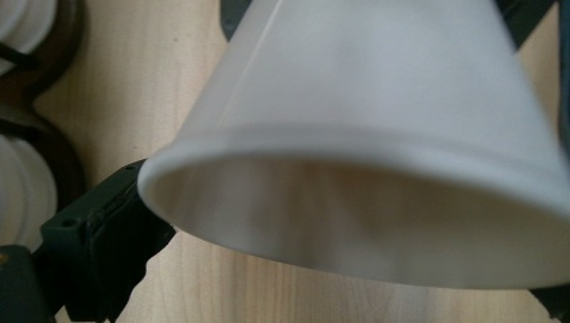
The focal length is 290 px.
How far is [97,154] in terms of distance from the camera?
161 mm

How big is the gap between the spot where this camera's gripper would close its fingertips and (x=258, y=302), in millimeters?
92

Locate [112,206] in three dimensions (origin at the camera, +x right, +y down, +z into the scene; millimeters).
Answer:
(-37, 10, 62)

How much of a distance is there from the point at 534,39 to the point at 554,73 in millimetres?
27

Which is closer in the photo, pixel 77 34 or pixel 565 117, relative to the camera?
pixel 77 34

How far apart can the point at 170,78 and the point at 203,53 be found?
25mm

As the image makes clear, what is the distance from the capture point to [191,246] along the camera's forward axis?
162mm

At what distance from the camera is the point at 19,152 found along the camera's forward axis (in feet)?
0.434

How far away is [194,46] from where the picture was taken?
171 mm

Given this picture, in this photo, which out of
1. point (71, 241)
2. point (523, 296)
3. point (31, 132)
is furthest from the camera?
point (523, 296)

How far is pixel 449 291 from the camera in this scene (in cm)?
17.6

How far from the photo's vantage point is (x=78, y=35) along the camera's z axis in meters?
0.161

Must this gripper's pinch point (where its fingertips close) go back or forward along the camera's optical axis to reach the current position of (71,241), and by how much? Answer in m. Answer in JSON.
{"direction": "back", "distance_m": 0.058}

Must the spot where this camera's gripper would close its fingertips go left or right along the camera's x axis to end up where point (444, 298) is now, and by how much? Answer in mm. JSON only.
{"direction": "right", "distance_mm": 87}

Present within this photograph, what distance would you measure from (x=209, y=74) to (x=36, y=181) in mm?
100

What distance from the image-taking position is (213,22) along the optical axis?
17.3 centimetres

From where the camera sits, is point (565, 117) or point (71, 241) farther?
point (565, 117)

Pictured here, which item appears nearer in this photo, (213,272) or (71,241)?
(71,241)

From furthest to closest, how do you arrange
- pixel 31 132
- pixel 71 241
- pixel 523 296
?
pixel 523 296
pixel 31 132
pixel 71 241

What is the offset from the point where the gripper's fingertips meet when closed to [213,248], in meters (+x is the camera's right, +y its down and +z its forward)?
(-0.050, 0.042, 0.051)

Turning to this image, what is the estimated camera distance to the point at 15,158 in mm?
128

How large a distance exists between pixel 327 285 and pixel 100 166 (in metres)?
0.145

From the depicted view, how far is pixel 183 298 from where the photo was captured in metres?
0.160

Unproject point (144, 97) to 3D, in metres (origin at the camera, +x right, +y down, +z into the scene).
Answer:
(-0.079, -0.036, 0.166)

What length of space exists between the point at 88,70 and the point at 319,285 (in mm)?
180

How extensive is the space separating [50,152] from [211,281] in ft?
0.354

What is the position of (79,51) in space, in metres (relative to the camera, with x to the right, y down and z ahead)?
(-0.116, -0.062, 0.164)
